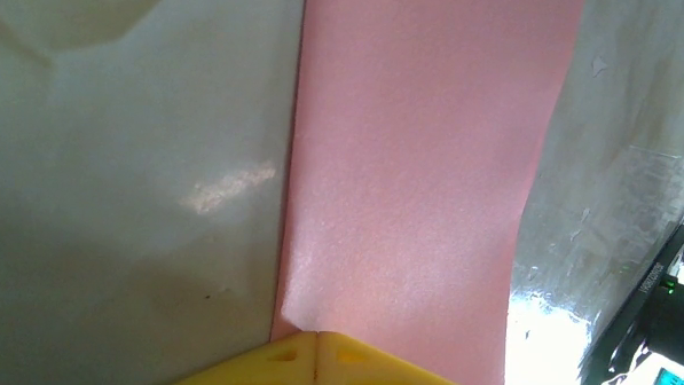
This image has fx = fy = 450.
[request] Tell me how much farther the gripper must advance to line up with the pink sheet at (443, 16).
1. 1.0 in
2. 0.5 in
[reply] 1
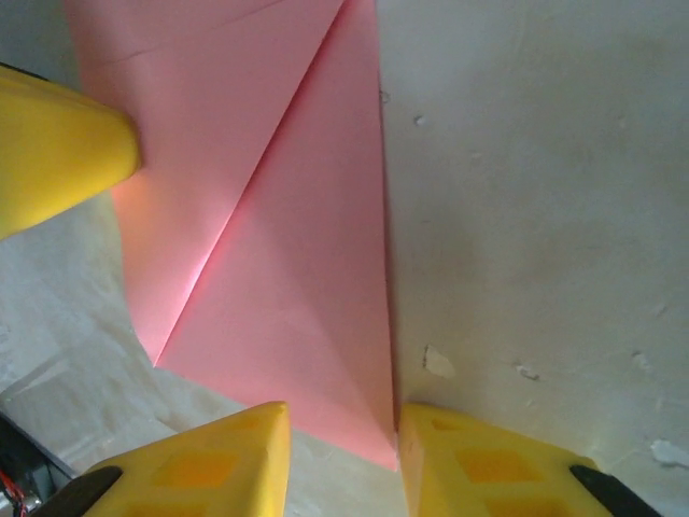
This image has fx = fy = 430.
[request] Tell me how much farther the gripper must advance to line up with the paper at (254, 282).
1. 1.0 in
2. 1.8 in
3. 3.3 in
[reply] 1
